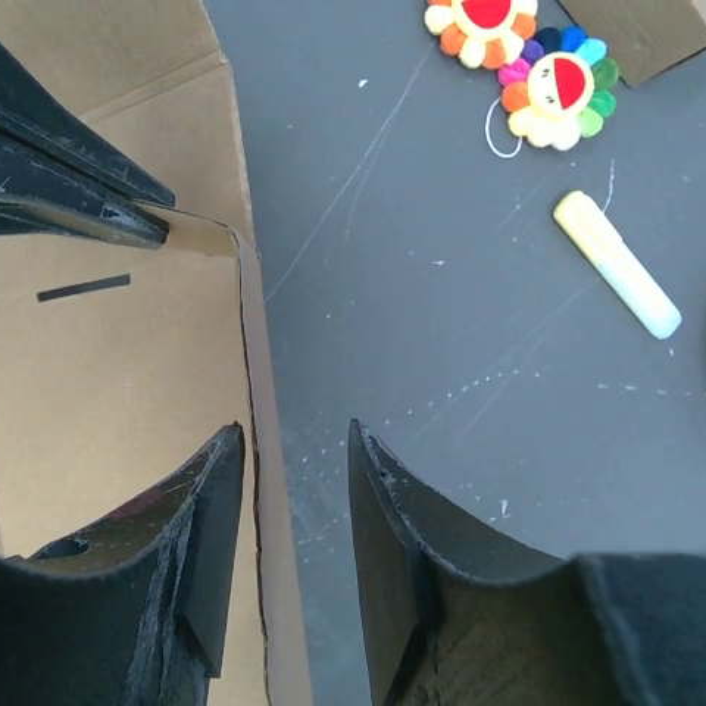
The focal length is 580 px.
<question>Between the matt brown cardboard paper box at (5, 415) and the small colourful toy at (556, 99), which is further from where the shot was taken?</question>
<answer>the small colourful toy</answer>
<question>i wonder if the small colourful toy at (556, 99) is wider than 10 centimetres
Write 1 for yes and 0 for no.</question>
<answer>0</answer>
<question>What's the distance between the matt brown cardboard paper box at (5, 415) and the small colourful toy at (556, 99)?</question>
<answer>~35.1 centimetres</answer>
